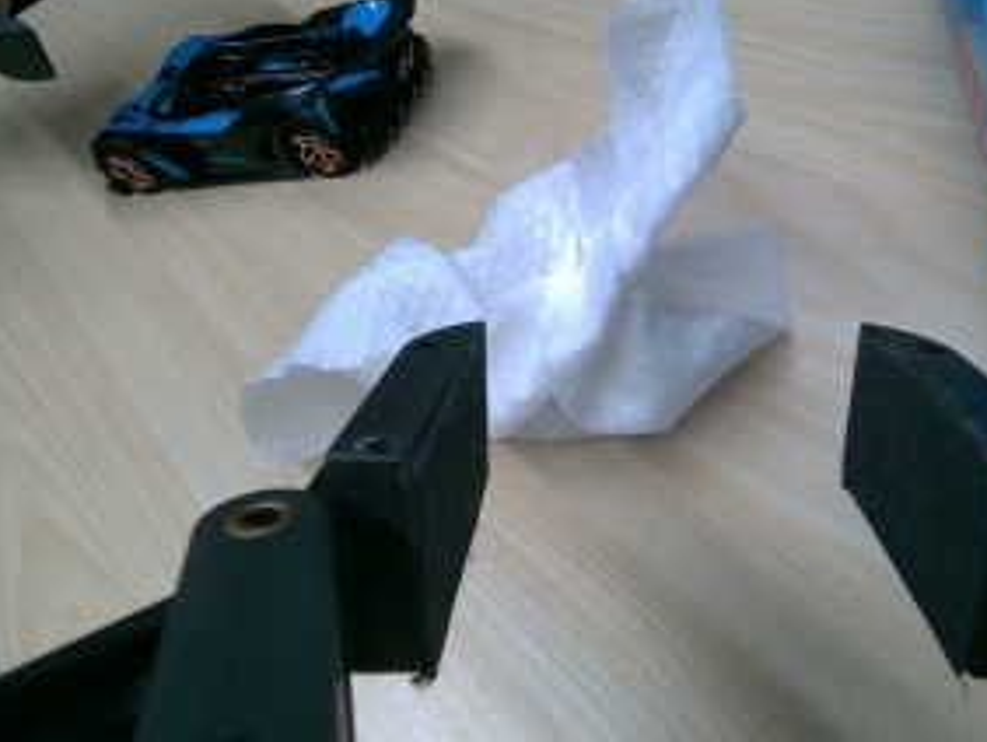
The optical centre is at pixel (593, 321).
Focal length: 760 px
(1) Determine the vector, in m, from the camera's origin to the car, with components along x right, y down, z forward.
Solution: (-0.111, -0.079, 0.254)
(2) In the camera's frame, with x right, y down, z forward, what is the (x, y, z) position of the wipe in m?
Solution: (-0.001, -0.006, 0.142)
